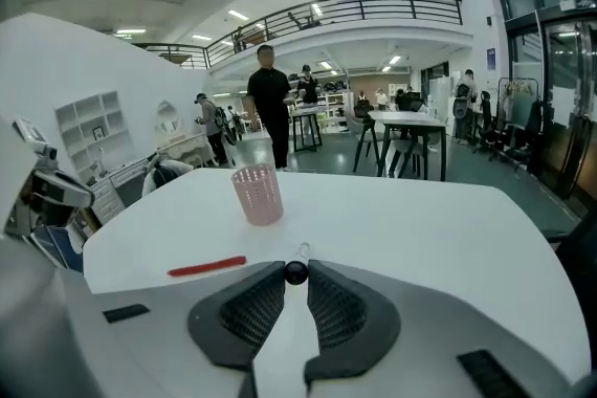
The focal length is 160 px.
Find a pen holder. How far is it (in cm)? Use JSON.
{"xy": [255, 182], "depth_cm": 27.4}
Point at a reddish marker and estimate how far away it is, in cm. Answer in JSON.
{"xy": [239, 261], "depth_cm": 22.7}
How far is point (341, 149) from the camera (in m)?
3.04
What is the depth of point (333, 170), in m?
2.23
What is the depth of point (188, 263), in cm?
23.5
